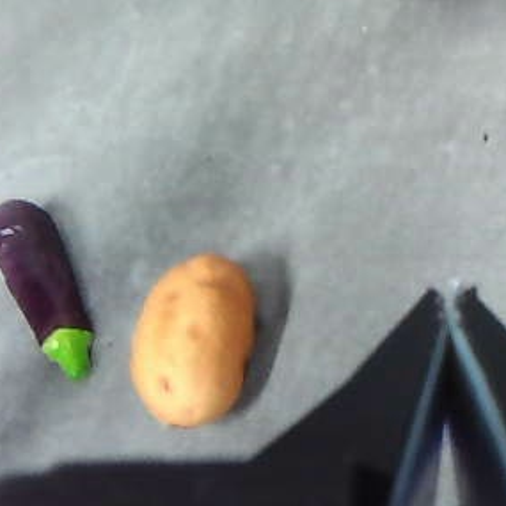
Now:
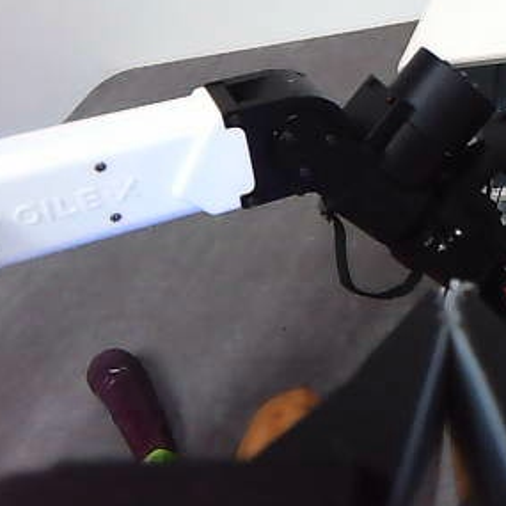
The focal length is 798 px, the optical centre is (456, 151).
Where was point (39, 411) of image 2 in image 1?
out of view
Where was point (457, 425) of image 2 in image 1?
on the gripper
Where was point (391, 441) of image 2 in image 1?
on the gripper
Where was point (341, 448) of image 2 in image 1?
on the gripper
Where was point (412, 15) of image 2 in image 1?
out of view
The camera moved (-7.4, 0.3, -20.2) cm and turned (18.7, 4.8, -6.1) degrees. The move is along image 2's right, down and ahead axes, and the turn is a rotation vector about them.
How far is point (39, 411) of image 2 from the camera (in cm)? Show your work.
Match in image 1: out of view, so can't triangulate
Depth by eye ≈ 73.5 cm
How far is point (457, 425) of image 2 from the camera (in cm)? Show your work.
Match in image 1: it moves with the camera, so can't triangulate
Depth by eye ≈ 11.4 cm
